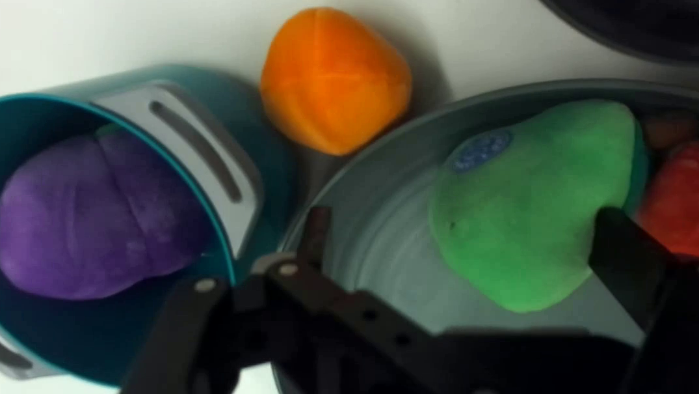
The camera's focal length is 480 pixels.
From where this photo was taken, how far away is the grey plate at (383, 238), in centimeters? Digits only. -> 22.0
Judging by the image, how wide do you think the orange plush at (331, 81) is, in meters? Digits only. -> 0.053
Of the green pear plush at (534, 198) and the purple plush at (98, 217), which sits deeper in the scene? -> purple plush
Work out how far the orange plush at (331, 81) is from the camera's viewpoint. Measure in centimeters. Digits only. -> 16.2
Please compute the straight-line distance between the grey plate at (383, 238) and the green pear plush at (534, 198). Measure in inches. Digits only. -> 3.5
